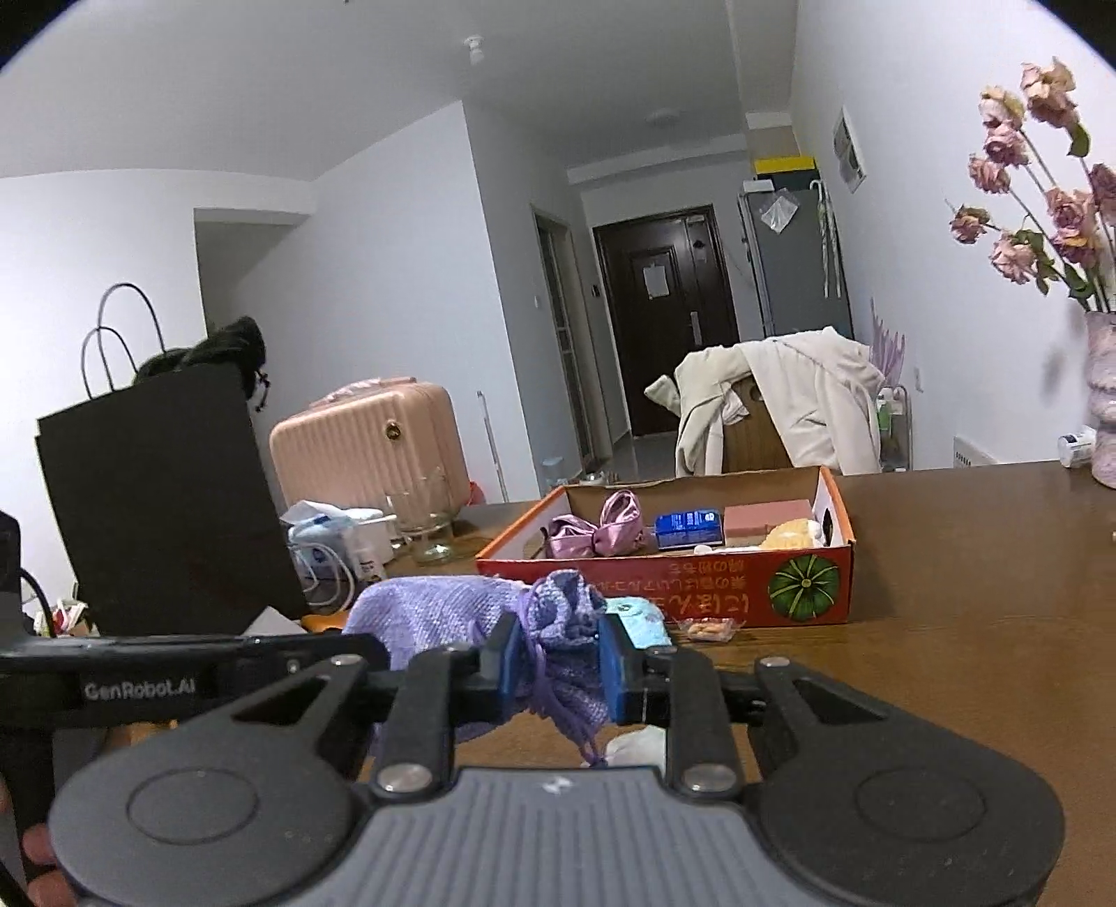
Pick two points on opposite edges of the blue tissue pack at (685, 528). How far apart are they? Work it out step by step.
Physical size ~ 7.4 cm
Edge pixels: (655, 533), (721, 524)
Size in pixels = sqrt((721 - 655)**2 + (533 - 524)**2) = 67 px
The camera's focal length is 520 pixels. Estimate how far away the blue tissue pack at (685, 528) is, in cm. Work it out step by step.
Depth = focal length * physical size / size in pixels = 520 * 7.4 / 67 = 57.4 cm
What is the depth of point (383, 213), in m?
2.823
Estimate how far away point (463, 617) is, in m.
0.167
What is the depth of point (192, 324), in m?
2.232
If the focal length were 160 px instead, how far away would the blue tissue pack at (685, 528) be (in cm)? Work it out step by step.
Depth = focal length * physical size / size in pixels = 160 * 7.4 / 67 = 17.7 cm
